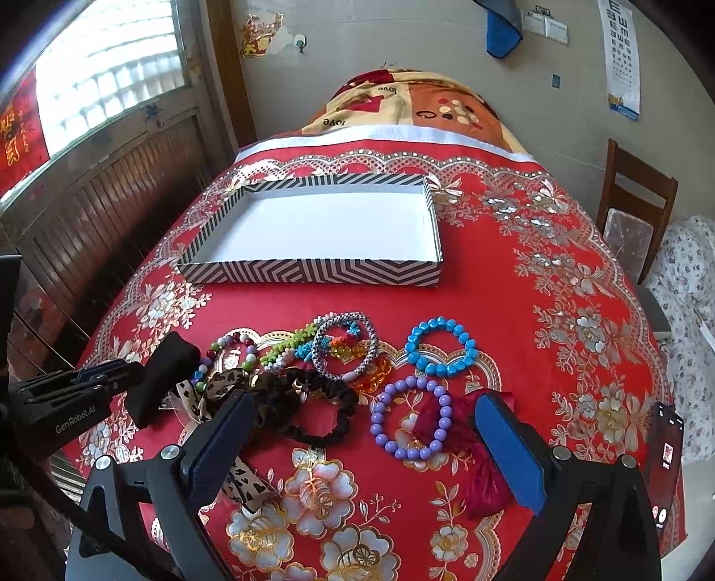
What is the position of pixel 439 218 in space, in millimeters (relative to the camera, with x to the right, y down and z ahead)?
(118, -145, 377)

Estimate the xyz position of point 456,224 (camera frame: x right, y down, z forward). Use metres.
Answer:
(0.139, -0.134, 0.366)

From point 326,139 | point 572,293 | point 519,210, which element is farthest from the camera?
point 326,139

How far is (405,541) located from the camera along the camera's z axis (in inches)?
5.76

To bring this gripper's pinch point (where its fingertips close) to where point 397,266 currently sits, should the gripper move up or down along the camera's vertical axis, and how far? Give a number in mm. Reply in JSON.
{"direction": "up", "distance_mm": 87}

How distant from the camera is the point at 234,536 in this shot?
14.8 cm

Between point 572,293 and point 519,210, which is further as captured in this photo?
point 519,210

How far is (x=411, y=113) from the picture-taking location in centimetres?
52.4

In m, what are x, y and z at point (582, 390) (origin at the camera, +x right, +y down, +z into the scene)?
(0.217, 0.071, 0.197)

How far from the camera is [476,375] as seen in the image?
0.736 ft

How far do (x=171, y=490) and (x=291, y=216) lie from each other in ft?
1.36

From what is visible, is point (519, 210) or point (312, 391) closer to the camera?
point (312, 391)

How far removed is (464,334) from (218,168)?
88.0 centimetres

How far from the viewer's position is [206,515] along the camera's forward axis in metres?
0.16

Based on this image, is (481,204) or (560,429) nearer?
(560,429)

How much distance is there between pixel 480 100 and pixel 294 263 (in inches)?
29.89

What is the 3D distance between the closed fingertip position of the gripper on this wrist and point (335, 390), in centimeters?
8.6

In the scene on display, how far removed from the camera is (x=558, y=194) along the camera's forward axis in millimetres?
397

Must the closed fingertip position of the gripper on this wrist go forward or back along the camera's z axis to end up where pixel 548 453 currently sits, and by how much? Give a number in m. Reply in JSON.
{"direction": "back", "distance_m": 0.067}

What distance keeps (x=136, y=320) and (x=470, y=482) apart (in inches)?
17.48

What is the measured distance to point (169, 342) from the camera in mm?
240

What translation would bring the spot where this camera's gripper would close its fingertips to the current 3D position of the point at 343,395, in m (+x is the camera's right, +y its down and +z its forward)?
(-0.013, 0.024, 0.078)

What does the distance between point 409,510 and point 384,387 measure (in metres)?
0.10

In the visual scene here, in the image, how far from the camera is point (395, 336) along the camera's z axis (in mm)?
257

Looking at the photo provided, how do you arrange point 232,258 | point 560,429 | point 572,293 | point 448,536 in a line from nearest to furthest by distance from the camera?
1. point 448,536
2. point 560,429
3. point 572,293
4. point 232,258

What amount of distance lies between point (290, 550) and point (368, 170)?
55.8cm

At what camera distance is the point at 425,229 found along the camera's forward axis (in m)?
0.36
